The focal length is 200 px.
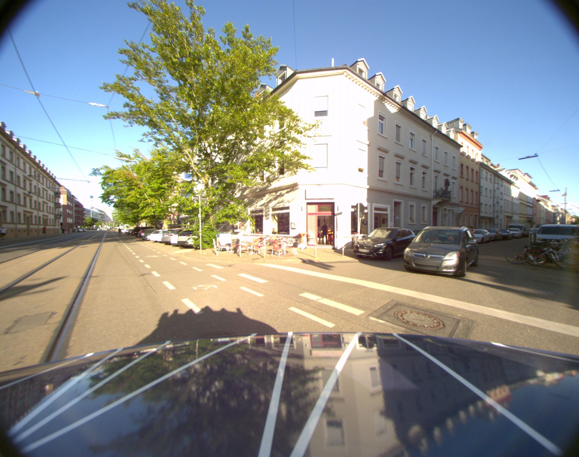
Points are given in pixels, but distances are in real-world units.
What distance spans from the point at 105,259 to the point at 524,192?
85.0 metres

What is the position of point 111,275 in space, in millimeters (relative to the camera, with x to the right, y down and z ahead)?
(-6473, 1595, 7348)

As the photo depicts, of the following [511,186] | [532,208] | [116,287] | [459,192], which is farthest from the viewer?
[532,208]

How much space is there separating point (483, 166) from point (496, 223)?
1360 cm

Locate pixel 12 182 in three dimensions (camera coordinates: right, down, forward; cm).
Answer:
(-4302, -744, 3145)

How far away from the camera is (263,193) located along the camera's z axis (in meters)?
17.2

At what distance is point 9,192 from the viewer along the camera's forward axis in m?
30.5

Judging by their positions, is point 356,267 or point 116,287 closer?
point 116,287

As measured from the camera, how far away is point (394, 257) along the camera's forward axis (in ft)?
33.1

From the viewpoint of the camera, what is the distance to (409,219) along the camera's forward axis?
752 inches

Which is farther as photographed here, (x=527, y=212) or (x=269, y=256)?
(x=527, y=212)

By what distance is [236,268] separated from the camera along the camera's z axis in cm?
878

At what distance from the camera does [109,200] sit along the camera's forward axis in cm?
3374

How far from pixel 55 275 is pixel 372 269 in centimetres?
1185

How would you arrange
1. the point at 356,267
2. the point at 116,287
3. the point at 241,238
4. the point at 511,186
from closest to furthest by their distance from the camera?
1. the point at 116,287
2. the point at 356,267
3. the point at 241,238
4. the point at 511,186

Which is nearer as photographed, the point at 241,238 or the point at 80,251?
the point at 80,251

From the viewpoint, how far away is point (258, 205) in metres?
18.1

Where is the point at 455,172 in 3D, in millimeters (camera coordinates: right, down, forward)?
(20642, -7246, 25428)

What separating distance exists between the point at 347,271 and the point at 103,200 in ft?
152

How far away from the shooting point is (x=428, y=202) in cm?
2124

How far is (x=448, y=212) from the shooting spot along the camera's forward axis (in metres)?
24.7

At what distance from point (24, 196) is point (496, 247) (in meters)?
68.1

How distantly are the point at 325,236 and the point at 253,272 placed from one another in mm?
9427
